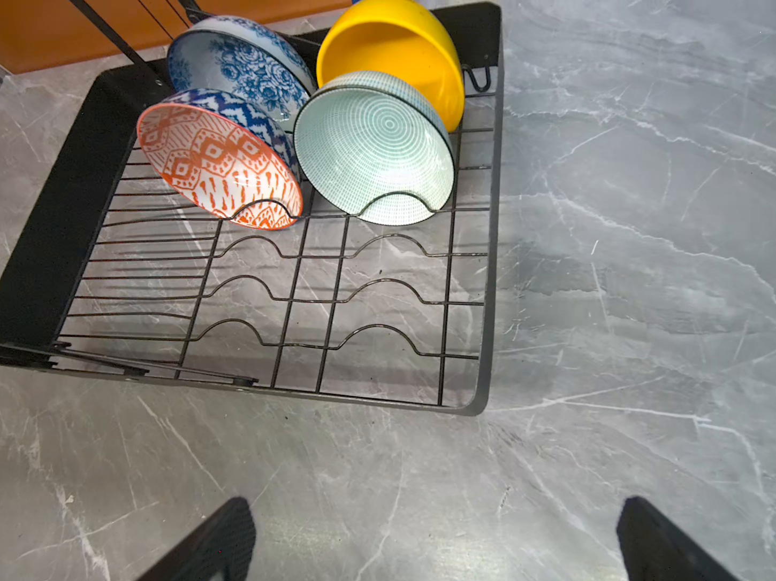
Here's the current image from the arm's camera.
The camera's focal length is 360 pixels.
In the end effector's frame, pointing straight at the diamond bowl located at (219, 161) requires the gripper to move up.
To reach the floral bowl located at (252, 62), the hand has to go left.
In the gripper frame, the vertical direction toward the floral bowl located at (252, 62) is up.
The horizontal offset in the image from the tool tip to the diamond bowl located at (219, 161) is 19.3cm left.
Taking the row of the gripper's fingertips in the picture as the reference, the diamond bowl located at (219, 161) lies above it.
